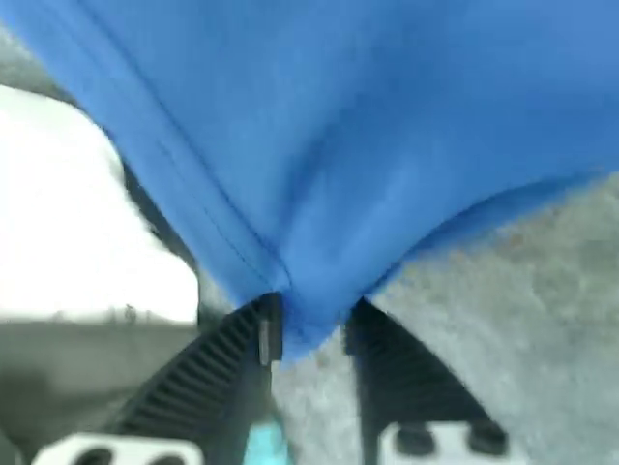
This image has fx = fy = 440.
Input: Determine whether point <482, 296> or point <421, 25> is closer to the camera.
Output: Point <421, 25>.
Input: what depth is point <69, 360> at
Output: 12.9 centimetres.
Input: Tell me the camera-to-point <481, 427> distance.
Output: 7.6 centimetres.
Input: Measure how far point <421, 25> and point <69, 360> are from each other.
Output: 13.5 centimetres.
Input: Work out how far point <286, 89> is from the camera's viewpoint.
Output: 11.9 centimetres.
